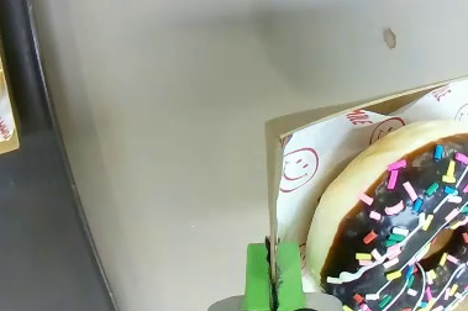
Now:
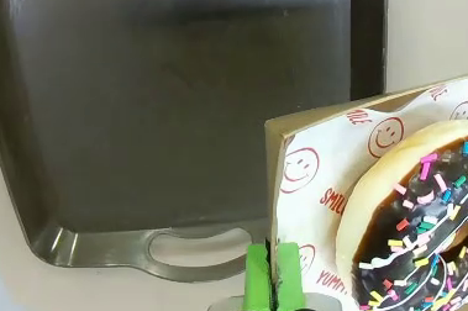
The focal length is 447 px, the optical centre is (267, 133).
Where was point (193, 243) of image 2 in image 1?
out of view
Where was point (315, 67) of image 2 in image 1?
[48, 222]
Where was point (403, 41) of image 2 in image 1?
[120, 195]
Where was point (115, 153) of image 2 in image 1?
out of view
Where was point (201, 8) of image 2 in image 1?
out of view
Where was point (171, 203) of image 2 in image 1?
out of view
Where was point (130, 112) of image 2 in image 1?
out of view
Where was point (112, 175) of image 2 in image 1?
out of view
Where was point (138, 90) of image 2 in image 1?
out of view
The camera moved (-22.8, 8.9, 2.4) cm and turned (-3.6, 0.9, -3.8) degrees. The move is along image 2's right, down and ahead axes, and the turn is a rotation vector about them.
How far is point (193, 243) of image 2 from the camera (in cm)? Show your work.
Same point in image 1: out of view, so can't triangulate
Depth by eye ~ 36.5 cm
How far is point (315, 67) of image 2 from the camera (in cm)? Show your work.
Same point in image 1: (48, 222)
Lens distortion: too large to triangulate
Depth by eye ~ 31.8 cm
